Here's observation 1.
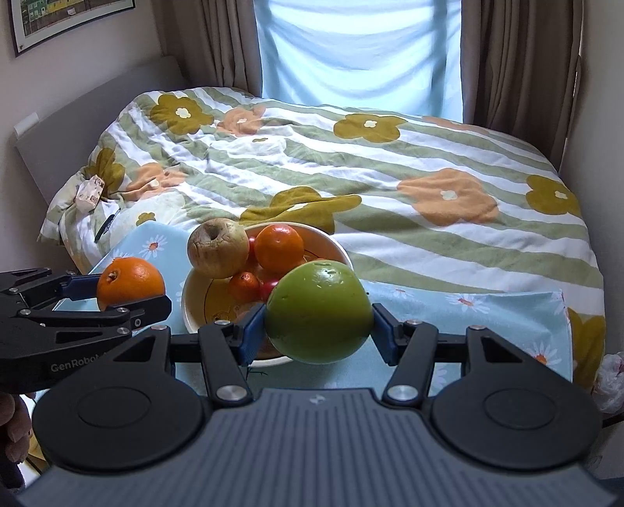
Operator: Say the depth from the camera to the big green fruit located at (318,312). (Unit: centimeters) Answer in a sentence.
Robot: That's 11.5 centimeters.
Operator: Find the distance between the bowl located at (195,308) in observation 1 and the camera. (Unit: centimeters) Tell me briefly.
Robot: Somewhere near 31.4 centimeters.
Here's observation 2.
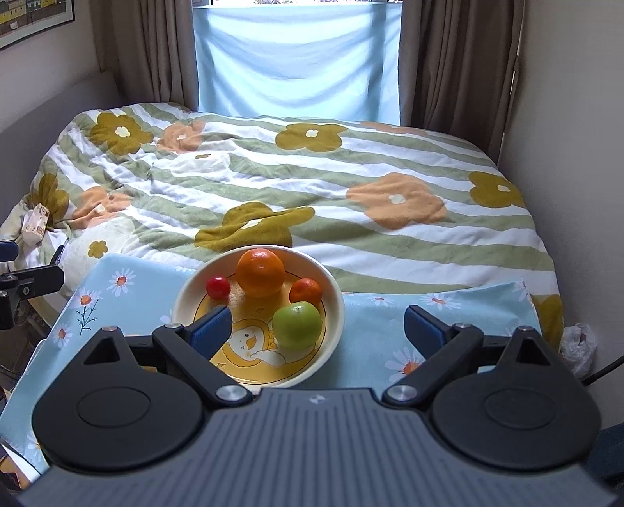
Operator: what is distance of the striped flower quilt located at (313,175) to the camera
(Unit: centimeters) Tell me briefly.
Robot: Roughly 90.1 centimeters.
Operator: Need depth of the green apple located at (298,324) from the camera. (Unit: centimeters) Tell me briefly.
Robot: Estimated at 28.5 centimeters.
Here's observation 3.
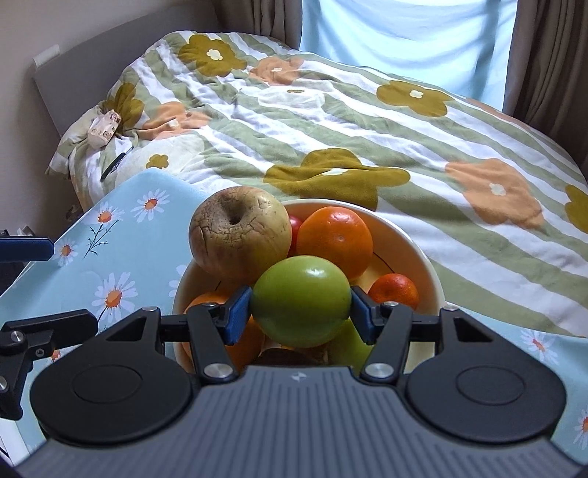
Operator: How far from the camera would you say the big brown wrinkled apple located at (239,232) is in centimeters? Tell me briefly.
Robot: Close to 16.7 centimeters.
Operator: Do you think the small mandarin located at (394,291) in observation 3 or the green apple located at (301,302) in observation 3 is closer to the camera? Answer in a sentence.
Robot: The green apple is closest.
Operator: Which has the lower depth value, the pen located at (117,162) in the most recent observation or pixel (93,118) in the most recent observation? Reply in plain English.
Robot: The pen located at (117,162) in the most recent observation, it seems.
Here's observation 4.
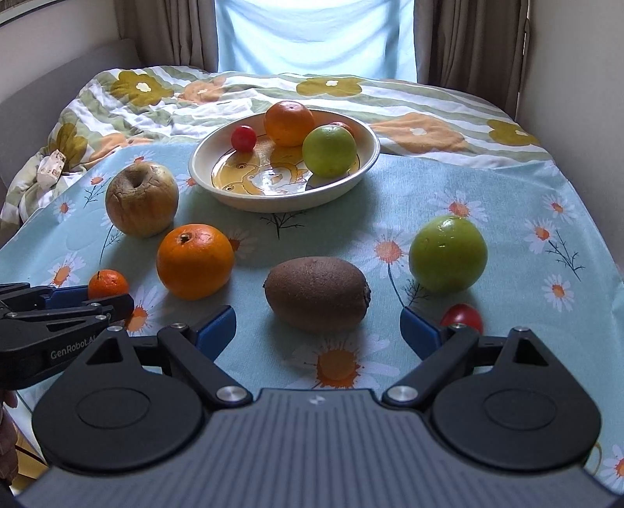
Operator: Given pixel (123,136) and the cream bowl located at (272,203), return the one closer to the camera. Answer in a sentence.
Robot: The cream bowl located at (272,203) sits closer.
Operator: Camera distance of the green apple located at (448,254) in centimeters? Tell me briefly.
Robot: 17.1 centimeters, roughly.
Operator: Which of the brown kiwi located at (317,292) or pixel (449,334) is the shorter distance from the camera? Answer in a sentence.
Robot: It's pixel (449,334).
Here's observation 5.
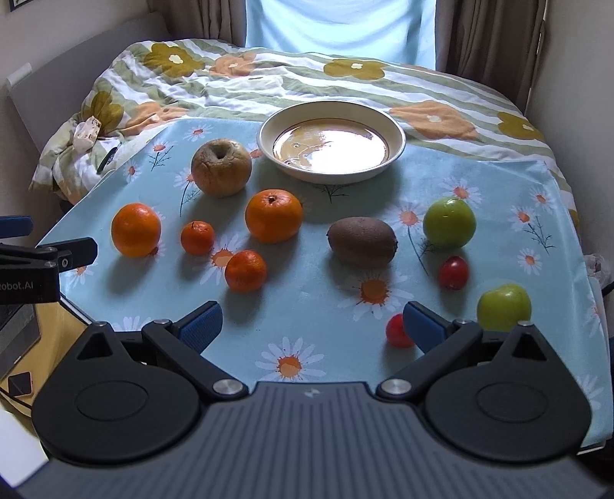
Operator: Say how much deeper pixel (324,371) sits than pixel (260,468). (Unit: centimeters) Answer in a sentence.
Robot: My estimate is 17.7 centimeters.
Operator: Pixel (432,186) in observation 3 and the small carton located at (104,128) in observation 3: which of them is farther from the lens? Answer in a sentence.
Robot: My answer is the small carton located at (104,128) in observation 3.
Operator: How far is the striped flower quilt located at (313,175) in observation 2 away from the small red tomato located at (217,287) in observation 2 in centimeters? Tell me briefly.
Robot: Looks like 63.0 centimeters.
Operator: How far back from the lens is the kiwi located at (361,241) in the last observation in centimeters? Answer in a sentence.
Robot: It's 25.6 centimeters away.
